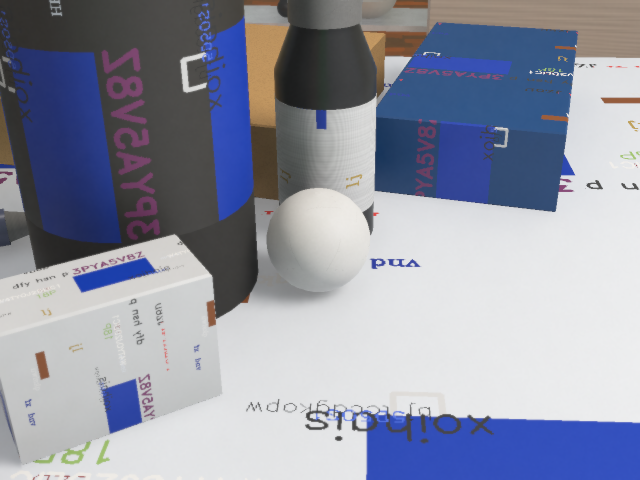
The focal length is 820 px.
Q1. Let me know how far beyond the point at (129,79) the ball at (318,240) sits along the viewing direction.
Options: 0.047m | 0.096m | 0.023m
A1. 0.047m

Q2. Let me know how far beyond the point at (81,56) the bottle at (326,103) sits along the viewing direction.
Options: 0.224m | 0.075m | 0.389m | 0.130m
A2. 0.075m

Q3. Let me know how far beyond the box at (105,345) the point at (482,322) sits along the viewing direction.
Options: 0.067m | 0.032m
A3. 0.067m

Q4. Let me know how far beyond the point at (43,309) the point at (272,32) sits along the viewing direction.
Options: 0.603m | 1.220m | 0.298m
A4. 0.298m

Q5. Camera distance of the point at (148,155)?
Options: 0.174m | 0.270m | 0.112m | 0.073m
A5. 0.270m

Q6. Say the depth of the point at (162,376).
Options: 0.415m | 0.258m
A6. 0.258m

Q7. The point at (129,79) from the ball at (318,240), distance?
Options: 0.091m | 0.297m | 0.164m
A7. 0.091m

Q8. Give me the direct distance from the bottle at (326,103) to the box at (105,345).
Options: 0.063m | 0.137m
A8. 0.137m

